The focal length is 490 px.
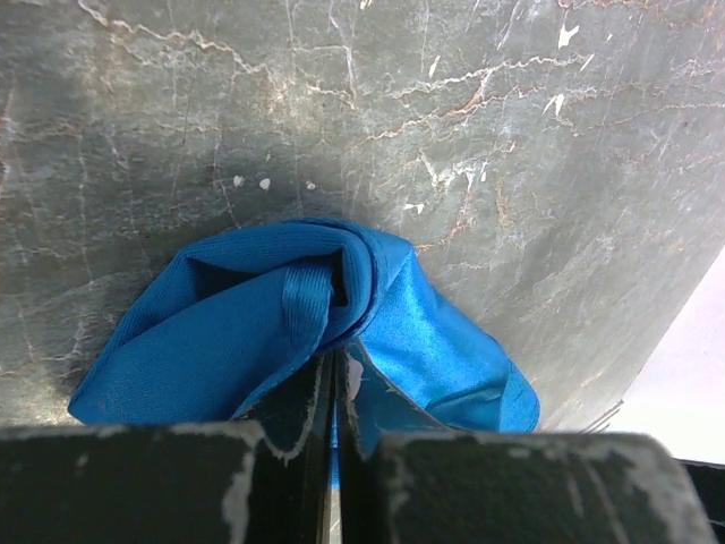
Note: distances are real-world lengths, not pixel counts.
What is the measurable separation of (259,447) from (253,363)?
7.1 cm

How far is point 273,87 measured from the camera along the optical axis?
0.102 metres

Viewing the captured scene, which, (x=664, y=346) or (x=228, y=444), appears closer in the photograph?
(x=228, y=444)

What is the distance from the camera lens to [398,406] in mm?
85

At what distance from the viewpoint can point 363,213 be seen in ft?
0.463

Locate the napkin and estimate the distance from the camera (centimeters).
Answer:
(225,329), 10.5 centimeters

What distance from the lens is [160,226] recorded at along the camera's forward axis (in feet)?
0.328

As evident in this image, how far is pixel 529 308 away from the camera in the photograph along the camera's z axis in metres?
0.273

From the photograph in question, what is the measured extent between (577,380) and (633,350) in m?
0.173

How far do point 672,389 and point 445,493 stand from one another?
81.5 centimetres

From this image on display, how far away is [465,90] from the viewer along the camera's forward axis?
0.143 meters

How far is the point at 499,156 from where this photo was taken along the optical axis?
0.173m

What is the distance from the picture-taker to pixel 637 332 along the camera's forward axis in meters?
0.528

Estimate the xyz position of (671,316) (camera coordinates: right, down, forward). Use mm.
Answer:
(391, 57, 635)

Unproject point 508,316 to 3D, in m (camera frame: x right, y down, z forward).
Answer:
(0.075, 0.023, 0.258)

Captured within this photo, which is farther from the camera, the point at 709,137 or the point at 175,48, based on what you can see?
the point at 709,137

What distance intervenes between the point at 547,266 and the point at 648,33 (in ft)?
0.365

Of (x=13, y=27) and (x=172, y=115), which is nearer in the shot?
(x=13, y=27)
